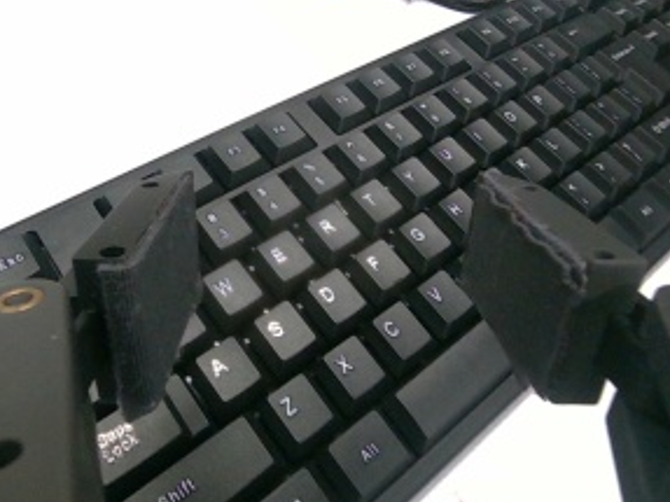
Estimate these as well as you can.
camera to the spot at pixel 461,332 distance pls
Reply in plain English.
Along the camera's viewing axis, the spot at pixel 461,332 is 15.8 centimeters out.
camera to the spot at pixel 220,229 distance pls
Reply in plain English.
Along the camera's viewing axis, the spot at pixel 220,229 is 15.2 centimeters out.
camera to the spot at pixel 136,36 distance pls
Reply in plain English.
Along the camera's viewing axis, the spot at pixel 136,36 is 21.6 centimeters out.
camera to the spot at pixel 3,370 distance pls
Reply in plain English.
Along the camera's viewing axis, the spot at pixel 3,370 is 5.9 centimeters out.
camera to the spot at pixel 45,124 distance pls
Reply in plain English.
Along the camera's viewing axis, the spot at pixel 45,124 is 18.2 centimeters out.
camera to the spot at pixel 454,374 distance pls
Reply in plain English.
Along the camera's viewing axis, the spot at pixel 454,374 is 14.7 centimeters out.
